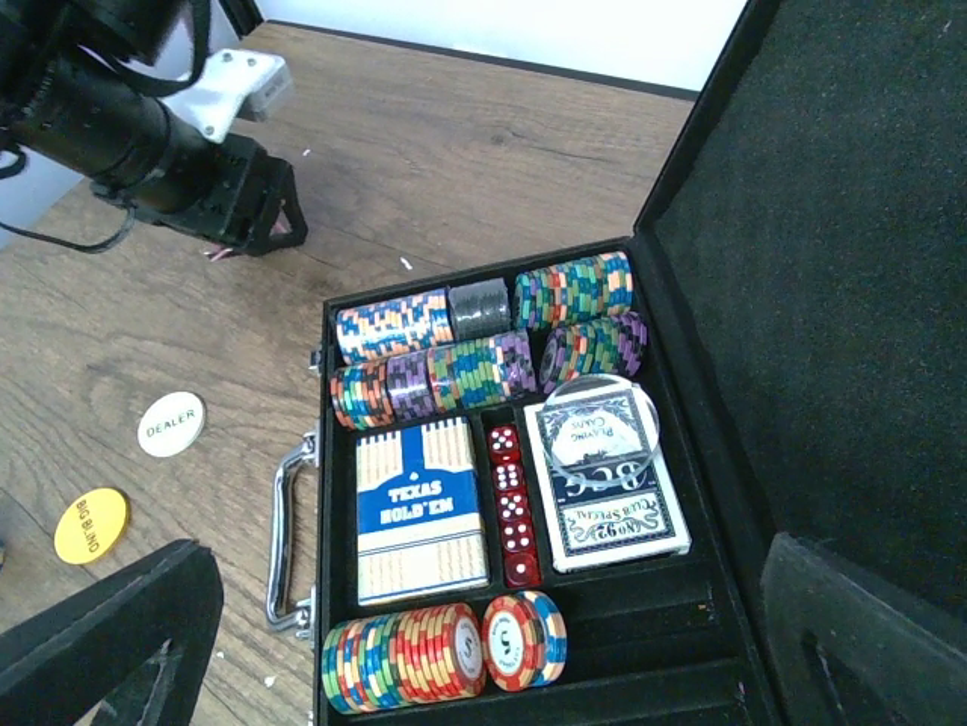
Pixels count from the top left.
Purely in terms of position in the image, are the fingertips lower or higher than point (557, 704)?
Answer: The fingertips are higher in the image.
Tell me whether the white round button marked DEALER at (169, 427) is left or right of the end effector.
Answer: Left, as far as I can tell.
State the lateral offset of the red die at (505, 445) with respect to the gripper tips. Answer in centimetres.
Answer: For the red die at (505, 445): 0.9cm right.
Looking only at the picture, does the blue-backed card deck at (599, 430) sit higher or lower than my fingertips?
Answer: In the picture, the blue-backed card deck at (599, 430) appears higher than the fingertips.
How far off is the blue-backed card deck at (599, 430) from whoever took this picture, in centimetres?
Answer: Around 30.9cm.
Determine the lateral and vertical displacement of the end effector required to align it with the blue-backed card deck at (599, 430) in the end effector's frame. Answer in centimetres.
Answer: The sideways and vertical offset from the gripper's axis to the blue-backed card deck at (599, 430) is 5.8cm right and 9.1cm down.
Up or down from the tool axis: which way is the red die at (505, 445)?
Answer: For pointing at the red die at (505, 445), the required vertical shift in gripper coordinates is down.
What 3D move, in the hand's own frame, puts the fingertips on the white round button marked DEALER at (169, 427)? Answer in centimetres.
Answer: Move the gripper 21.6cm left, 13.7cm down and 26.7cm forward.
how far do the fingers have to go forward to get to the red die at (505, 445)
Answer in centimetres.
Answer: Around 20.4cm forward.
